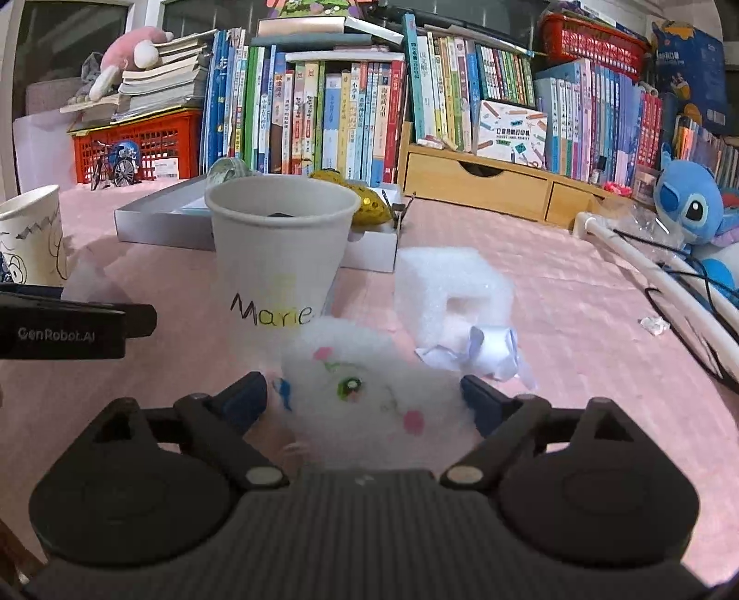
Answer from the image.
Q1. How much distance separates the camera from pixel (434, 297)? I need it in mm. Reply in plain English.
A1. Approximately 186 mm.

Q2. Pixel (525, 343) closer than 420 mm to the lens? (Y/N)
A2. Y

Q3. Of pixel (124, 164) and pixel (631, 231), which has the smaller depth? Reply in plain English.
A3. I'd say pixel (631, 231).

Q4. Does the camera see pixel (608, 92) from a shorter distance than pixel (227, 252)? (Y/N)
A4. N

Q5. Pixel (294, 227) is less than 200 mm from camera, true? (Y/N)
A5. Y

